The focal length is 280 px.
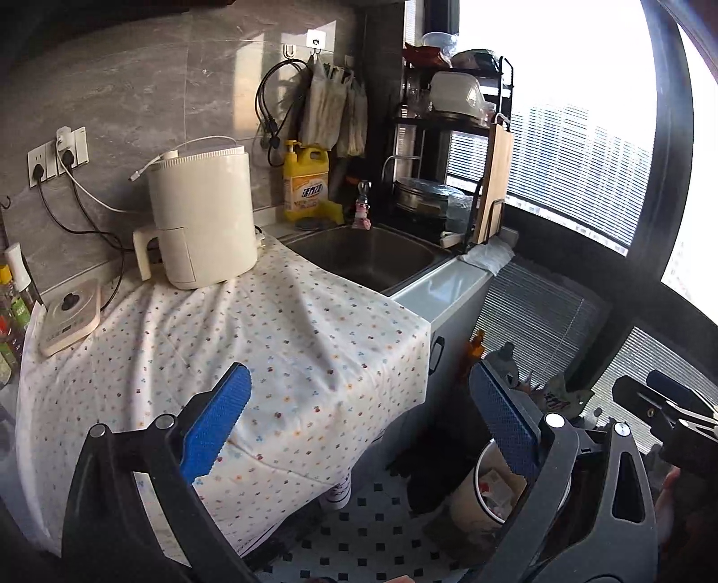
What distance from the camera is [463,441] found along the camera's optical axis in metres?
1.021

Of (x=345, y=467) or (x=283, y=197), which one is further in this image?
(x=283, y=197)

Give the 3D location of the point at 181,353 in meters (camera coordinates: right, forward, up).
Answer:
(-0.263, 0.342, -0.098)

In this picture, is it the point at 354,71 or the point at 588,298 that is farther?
the point at 354,71

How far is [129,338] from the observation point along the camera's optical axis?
34.5 cm

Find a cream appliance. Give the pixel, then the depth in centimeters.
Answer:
(202, 215), 41.3 centimeters

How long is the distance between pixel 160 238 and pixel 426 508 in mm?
1264

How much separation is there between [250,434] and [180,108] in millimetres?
697

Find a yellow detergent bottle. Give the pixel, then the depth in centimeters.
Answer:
(305, 186), 75.2 centimeters

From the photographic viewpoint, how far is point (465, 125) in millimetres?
582

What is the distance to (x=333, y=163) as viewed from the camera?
0.815 m

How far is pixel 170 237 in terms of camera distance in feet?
1.317

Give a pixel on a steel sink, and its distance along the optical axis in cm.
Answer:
(368, 260), 83.2 cm

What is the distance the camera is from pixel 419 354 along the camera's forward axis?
0.431m

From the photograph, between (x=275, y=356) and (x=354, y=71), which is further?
(x=354, y=71)

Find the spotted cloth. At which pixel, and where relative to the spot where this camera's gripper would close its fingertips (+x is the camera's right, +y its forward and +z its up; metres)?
(278, 350), offset (-0.112, 0.240, -0.054)

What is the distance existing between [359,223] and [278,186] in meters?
0.294

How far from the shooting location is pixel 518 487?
19.66 inches

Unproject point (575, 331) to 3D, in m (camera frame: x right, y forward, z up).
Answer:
(0.721, 0.699, -0.145)

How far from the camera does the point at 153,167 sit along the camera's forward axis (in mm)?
339

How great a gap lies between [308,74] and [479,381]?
0.890 meters

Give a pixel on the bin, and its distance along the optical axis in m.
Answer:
(471, 493), 0.402 m
